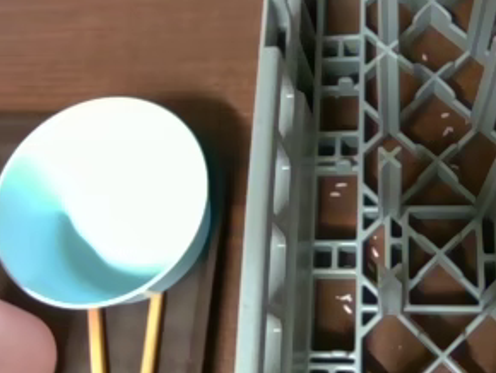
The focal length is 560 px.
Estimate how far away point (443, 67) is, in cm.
33.1
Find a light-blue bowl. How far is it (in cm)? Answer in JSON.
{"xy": [101, 194], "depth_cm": 33.8}
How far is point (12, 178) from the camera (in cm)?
30.0
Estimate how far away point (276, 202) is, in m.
0.26
